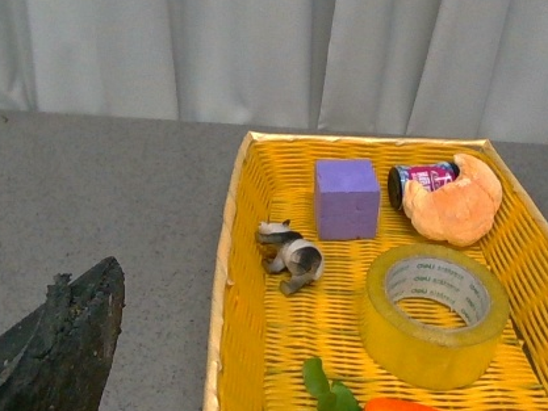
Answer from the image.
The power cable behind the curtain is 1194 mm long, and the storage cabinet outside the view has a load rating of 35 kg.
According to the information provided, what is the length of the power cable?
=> 1194 mm
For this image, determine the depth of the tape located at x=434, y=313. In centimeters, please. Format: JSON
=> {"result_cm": 45.7}
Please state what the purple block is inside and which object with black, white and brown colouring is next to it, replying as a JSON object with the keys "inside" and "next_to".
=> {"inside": "yellow woven basket", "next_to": "shell-like object"}
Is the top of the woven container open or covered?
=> Open
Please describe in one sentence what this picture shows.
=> A yellow woven basket on a grey surface holds a purple block, a roll of tape, a shell-like object, a peeled-citrus-like object and several other small items, with a dark object at the left and a pale curtain behind.
